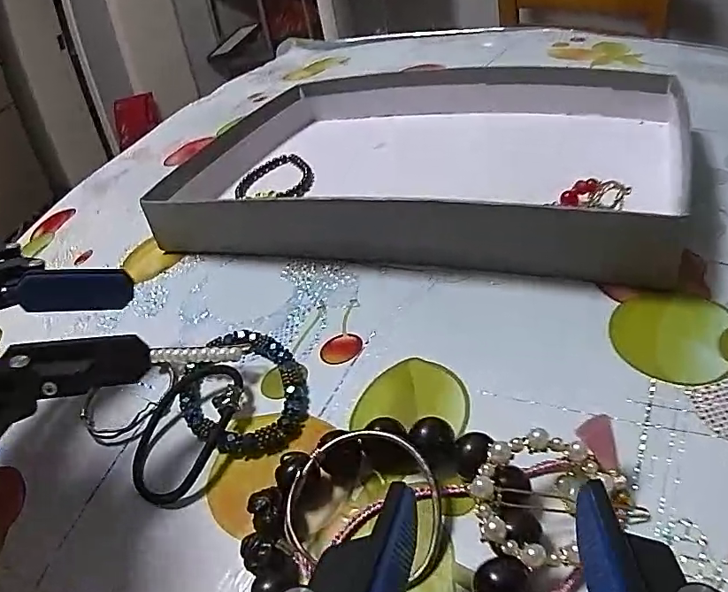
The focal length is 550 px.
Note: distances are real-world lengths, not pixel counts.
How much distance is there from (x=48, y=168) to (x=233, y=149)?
3497 mm

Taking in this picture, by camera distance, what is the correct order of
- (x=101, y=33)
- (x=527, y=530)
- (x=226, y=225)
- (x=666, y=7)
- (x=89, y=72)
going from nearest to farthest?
(x=527, y=530)
(x=226, y=225)
(x=666, y=7)
(x=101, y=33)
(x=89, y=72)

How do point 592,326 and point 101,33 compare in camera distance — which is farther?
point 101,33

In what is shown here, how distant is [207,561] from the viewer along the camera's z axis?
0.510 ft

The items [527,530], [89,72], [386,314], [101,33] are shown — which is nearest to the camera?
[527,530]

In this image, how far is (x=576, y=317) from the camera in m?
0.199

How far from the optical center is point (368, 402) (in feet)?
0.628

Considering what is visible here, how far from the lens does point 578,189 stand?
0.250m

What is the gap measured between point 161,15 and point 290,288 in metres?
2.547

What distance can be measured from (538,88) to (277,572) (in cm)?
33.8

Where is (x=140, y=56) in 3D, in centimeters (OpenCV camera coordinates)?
(-107.6, -110.1, 218.9)

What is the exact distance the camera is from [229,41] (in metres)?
2.490

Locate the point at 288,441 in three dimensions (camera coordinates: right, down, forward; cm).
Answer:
(-2.8, 5.0, 18.6)

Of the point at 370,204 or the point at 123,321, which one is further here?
the point at 123,321

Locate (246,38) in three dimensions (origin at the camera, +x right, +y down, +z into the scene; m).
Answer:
(-0.641, -1.275, 2.470)

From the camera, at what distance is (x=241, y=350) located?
0.738 feet

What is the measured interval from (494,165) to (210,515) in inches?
9.47

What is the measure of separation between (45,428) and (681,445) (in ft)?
0.895

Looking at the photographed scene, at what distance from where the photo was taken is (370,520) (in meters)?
0.153

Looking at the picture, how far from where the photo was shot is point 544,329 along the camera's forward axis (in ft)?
0.647

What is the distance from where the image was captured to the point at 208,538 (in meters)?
0.162

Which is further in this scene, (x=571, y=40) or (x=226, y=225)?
(x=571, y=40)

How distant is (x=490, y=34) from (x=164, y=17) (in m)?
2.226
